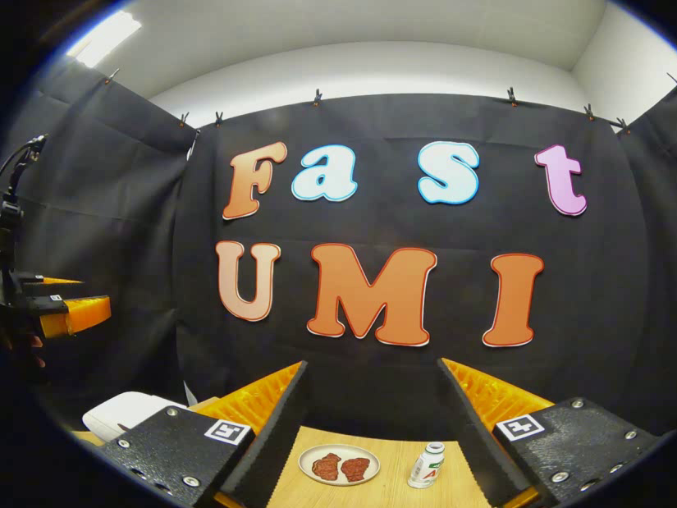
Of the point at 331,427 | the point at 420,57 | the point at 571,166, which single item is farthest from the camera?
the point at 420,57

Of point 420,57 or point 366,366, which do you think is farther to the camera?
point 420,57

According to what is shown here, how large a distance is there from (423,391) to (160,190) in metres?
1.38

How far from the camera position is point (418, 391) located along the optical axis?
25.79 inches

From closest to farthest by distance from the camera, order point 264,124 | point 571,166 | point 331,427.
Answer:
1. point 571,166
2. point 331,427
3. point 264,124

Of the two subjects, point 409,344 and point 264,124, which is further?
point 264,124

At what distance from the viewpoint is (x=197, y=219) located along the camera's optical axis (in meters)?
1.00

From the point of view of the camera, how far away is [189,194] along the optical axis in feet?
3.37

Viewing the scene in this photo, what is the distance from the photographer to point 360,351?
0.73 meters

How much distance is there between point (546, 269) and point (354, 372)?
669 millimetres

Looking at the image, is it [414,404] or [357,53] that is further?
[357,53]

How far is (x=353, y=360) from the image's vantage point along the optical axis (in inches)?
29.17

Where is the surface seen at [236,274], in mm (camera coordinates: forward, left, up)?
(898, 366, -84)

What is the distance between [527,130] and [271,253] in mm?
1012

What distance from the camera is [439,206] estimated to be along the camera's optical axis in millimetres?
702

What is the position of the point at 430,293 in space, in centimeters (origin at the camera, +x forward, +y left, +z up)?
(67.9, -24.7, -12.3)

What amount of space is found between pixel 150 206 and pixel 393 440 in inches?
56.31

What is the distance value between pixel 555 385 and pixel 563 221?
583mm

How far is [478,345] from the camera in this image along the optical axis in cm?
61.6

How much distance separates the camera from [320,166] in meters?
0.84

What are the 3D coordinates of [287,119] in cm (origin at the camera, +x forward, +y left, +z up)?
(94.1, 22.5, 61.8)

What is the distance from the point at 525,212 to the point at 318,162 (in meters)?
0.69

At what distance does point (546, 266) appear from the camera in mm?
579
